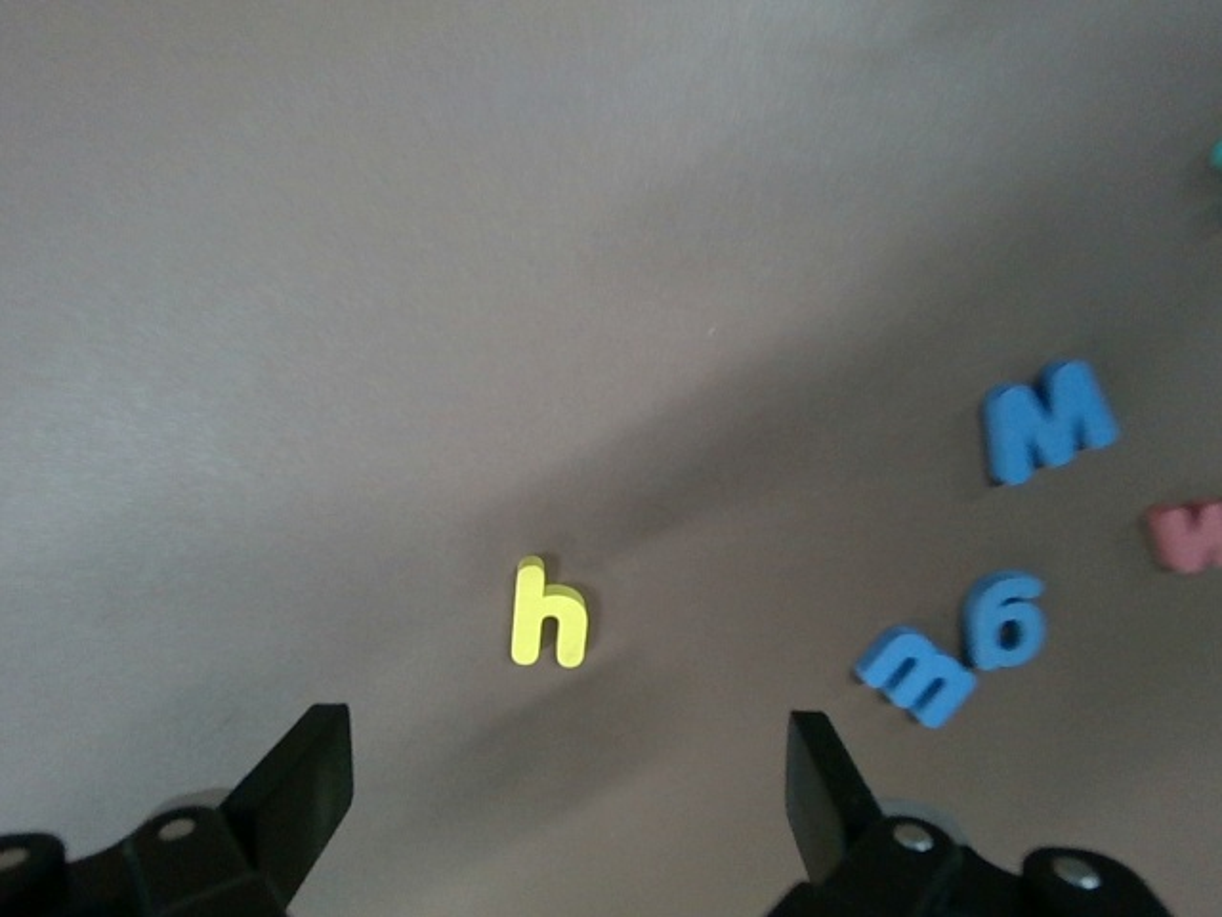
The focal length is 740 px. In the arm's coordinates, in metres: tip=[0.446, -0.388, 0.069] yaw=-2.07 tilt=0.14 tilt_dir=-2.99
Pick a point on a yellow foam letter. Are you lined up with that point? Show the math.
Yellow foam letter: pixel (537, 600)
Where the gripper would land: (564, 619)
Gap right in the picture ≈ -0.008 m
Gap up in the picture ≈ 0.007 m
Picture right, in the arm's axes = (cos(yaw), sin(yaw)) = (cos(-2.07), sin(-2.07)) = (-0.479, -0.878)
Picture up, in the arm's axes = (-sin(yaw), cos(yaw)) = (0.878, -0.479)
Move = gap right · picture right + gap up · picture up = -0.008 · (-0.479, -0.878) + 0.007 · (0.878, -0.479) = (0.010, 0.004) m
New position = tip + move = (0.446, -0.388) + (0.010, 0.004) = (0.456, -0.384) m
Length of the move = √(0.010² + 0.004²) = 0.011 m
Lined up (within 0.02 m)? 0.011 < 0.02, so yes
